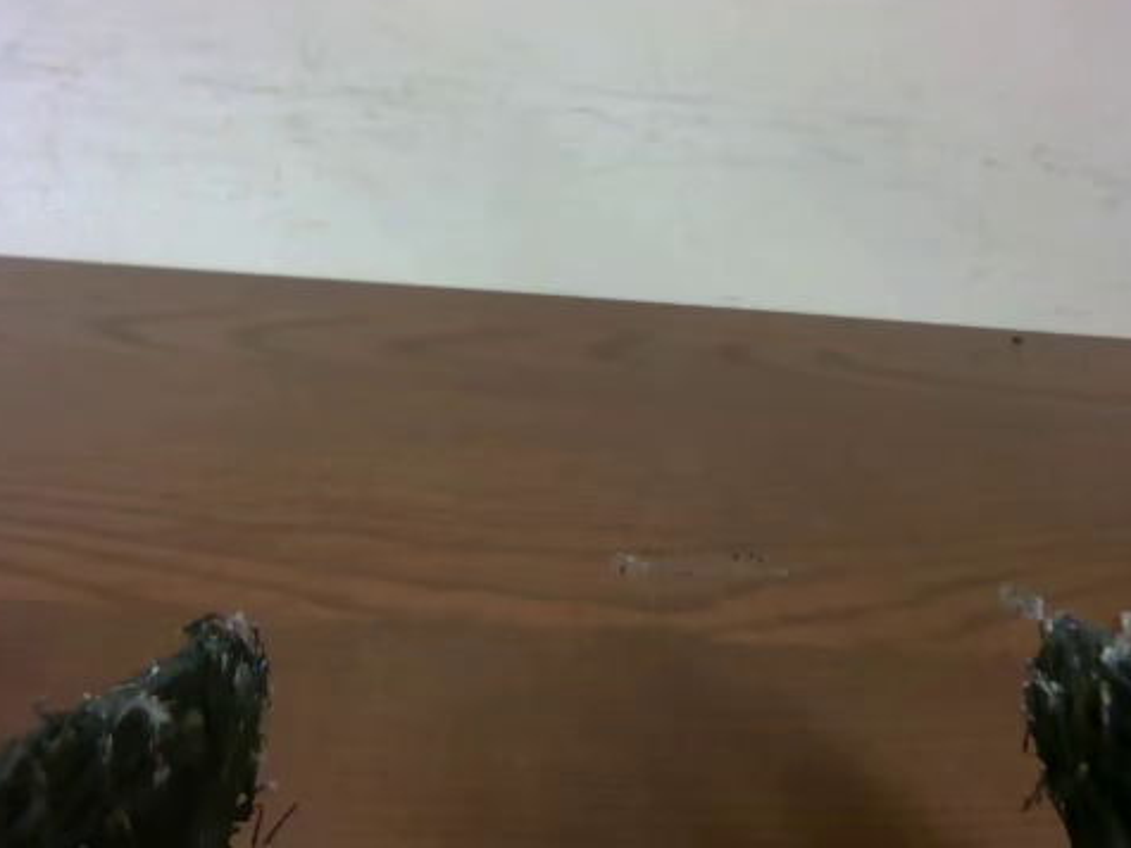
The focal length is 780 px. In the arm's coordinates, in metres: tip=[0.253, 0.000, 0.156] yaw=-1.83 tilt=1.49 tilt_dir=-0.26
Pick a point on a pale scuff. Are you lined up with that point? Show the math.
Pale scuff: pixel (684, 563)
Where the gripper would land if lowered straight down: below the image
Gap right in the image ≈ 0.035 m
Gap up in the image ≈ 0.217 m
Image right, in the arm's axes = (cos(yaw), sin(yaw)) = (cos(-1.83), sin(-1.83)) = (-0.256, -0.967)
Image up, in the arm's axes = (-sin(yaw), cos(yaw)) = (0.967, -0.256)
Move = gap right × image right + gap up × image up = 0.035 × (-0.256, -0.967) + 0.217 × (0.967, -0.256) = (0.201, -0.089) m
New position = tip + move = (0.253, 0.000) + (0.201, -0.089) = (0.454, -0.089) m
Length of the move = √(0.201² + (-0.089)²) = 0.220 m
Lined up (within 0.02 m)? 0.220 ≥ 0.02, so no
